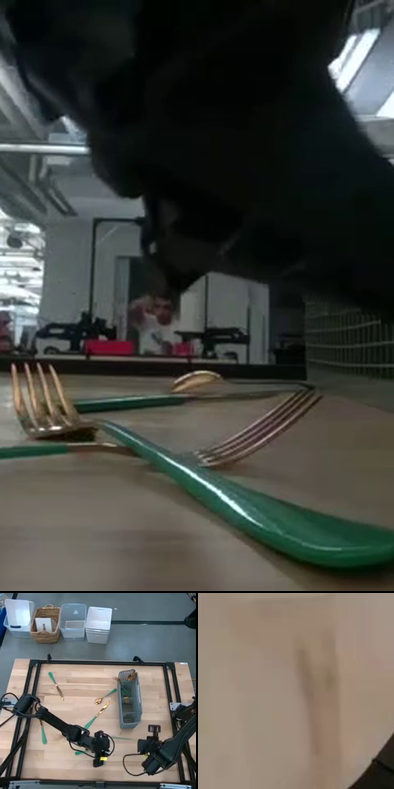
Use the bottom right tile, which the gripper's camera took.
What's the spatial distance between the point at <222, 684> and the point at <350, 696>, in inches? Reply in plain English. The real-world distance between the point at <222, 684> and the point at <350, 696> is approximately 2.4 inches.
Judging from the image, how far is the point at <380, 650> from the point at <230, 659>, in inches? Reply in plain English. The segment joining the point at <380, 650> and the point at <230, 659> has a length of 2.9 inches.
how far away is the point at <350, 696> from the camera in this shot
I need it in inches. Reply in plain English. The depth at the point at <350, 696> is 8.7 inches.
What distance is the point at <380, 650> from the camera at, in inches? Reply in plain English. Judging by eye, the point at <380, 650> is 8.5 inches from the camera.
How far from the point at <326, 760> is the point at <372, 721>, in inches? Reply in plain English. Going straight from the point at <372, 721> to the point at <326, 760> covers 1.2 inches.
Give me the depth of the point at <372, 721>. I need it in inches. Reply in plain English. From the lens, the point at <372, 721> is about 8.9 inches away.
I'm checking: the point at <337, 601> further than 5.8 inches from the camera? True or false? True
